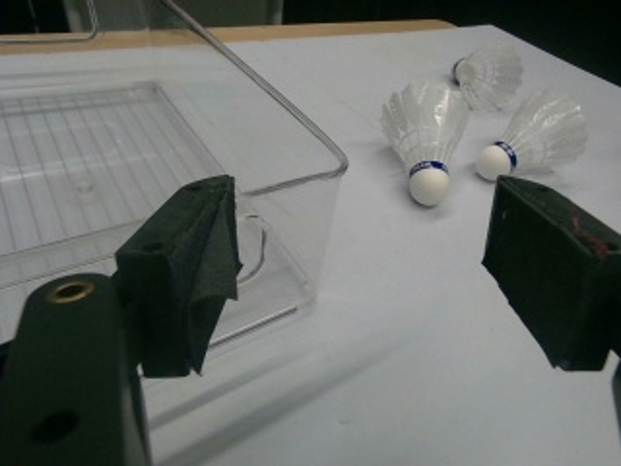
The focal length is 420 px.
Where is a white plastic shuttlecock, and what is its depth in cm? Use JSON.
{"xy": [424, 117], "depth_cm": 27.9}
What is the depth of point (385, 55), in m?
0.484
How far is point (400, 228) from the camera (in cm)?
25.6
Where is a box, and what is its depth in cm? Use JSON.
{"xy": [90, 115], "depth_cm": 28.9}
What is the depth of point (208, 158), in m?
0.276
